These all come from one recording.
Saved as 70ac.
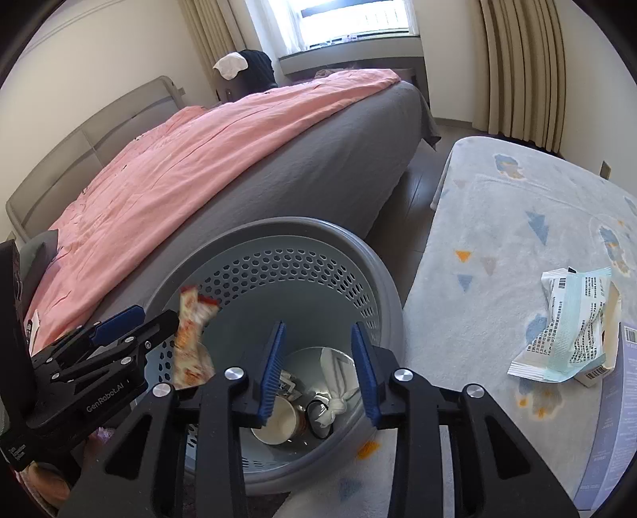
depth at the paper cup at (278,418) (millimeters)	284
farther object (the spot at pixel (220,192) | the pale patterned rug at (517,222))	spot at pixel (220,192)
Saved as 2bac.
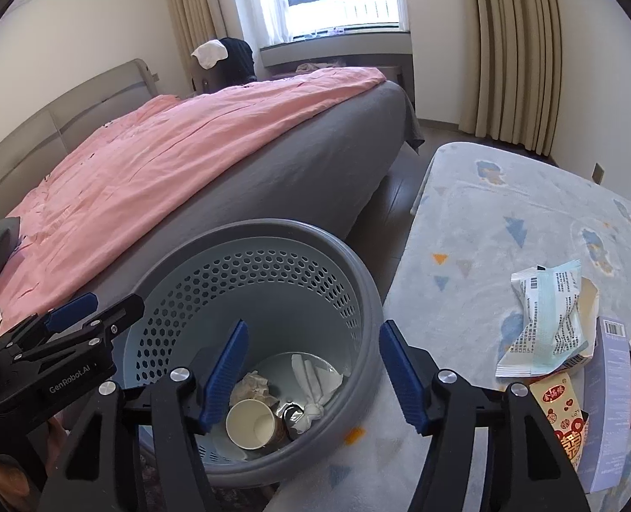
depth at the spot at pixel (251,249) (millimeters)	308
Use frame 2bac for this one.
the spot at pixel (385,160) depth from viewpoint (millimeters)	802
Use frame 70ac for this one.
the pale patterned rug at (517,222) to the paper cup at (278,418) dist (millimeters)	382
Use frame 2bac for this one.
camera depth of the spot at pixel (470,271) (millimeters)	217
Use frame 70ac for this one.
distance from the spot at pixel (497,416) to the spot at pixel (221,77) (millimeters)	2056
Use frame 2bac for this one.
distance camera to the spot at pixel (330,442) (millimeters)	128
